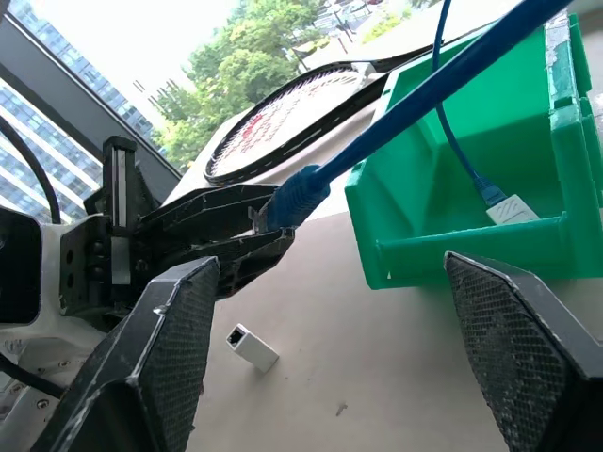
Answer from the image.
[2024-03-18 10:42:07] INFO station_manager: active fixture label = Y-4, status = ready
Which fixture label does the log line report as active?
The label is Y-4.
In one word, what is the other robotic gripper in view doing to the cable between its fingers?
Gripping
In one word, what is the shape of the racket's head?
Oval
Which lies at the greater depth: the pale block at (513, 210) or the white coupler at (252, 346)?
the white coupler
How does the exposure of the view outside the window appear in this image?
The view outside the window is bright and partly overexposed.
